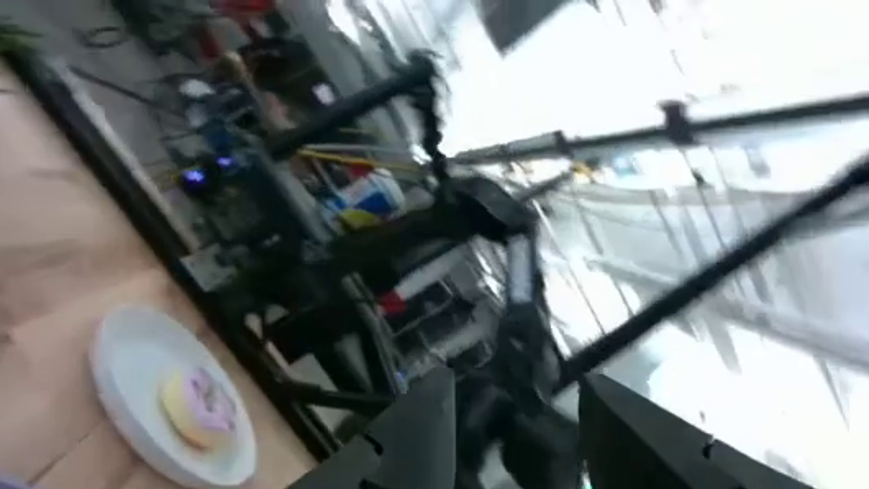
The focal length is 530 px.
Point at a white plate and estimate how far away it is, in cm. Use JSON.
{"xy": [146, 347], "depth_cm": 40.5}
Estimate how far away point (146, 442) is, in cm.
34.0
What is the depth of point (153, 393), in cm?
38.2
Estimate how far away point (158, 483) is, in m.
0.344
